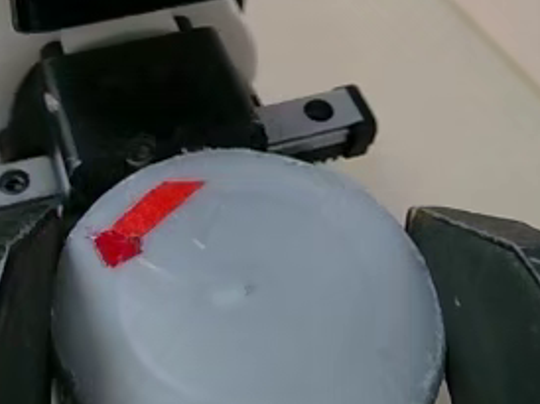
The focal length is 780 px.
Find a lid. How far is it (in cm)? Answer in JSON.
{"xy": [241, 334], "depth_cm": 8.7}
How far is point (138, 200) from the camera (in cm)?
10.3
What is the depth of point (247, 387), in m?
0.08
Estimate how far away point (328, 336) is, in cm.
8.7
